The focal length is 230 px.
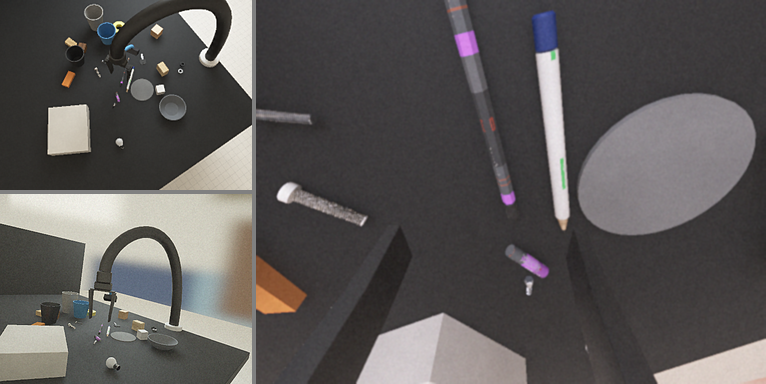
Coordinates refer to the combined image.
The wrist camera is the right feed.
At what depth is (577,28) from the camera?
0.324ft

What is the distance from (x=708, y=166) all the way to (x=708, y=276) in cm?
14.7

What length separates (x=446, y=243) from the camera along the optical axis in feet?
0.605

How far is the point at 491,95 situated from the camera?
0.115 m

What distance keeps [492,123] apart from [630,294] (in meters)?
0.233

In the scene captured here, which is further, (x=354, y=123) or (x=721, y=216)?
(x=721, y=216)

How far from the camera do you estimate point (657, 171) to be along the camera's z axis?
0.141 m

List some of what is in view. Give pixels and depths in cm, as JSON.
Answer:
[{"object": "pencil", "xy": [481, 98], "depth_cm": 10.8}, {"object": "bolt", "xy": [319, 203], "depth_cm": 14.5}, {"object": "pen", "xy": [552, 108], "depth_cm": 11.0}, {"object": "battery", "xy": [526, 260], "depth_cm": 18.6}, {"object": "coaster", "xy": [665, 164], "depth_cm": 13.8}, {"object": "block", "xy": [275, 290], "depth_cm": 20.0}]

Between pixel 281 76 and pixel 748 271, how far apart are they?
0.378m

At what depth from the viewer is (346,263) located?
198mm

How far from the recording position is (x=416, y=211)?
162mm

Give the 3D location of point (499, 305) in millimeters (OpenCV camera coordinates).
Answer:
(-13, 124, 250)

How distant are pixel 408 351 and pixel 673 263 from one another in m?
0.283

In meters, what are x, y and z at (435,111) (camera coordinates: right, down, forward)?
(-0.039, -0.042, 0.119)

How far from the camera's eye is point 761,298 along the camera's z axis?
0.830 feet

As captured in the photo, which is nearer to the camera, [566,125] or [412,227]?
[566,125]

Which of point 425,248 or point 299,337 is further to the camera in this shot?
point 299,337

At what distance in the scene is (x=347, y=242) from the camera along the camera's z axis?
18.1 cm
